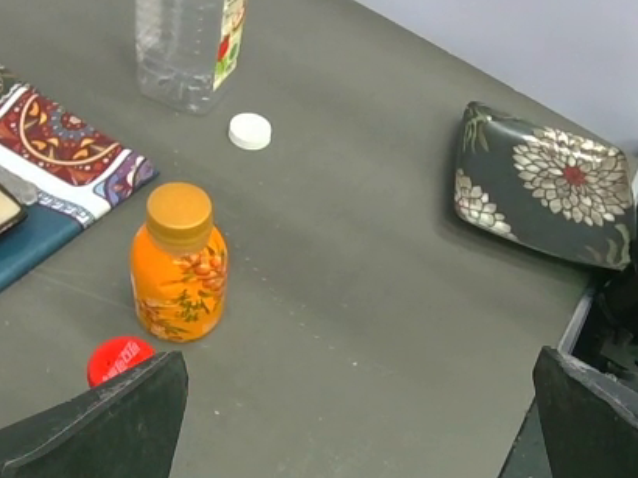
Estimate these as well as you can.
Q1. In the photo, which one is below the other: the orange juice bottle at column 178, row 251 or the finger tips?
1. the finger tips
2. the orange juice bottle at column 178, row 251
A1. 1.

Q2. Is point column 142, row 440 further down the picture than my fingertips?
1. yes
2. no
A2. 1.

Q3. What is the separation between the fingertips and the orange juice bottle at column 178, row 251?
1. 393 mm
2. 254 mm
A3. 2.

